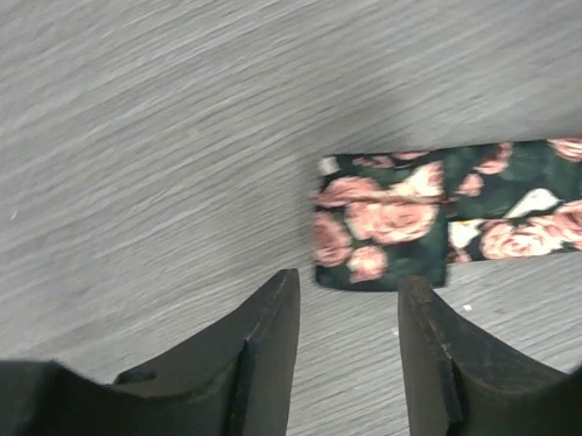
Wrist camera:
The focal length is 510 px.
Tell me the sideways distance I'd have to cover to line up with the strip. 27 mm to the right
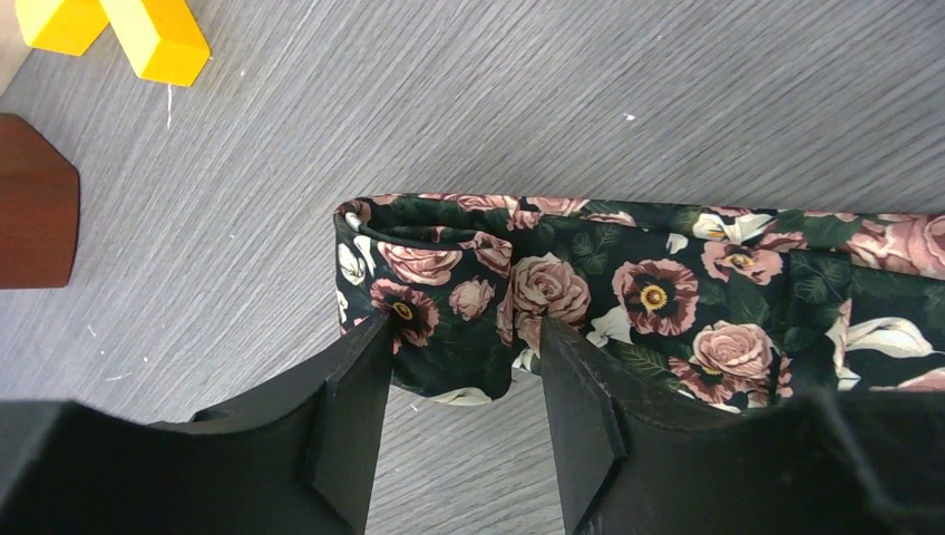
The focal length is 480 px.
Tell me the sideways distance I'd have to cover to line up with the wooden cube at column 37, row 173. 263 mm to the left
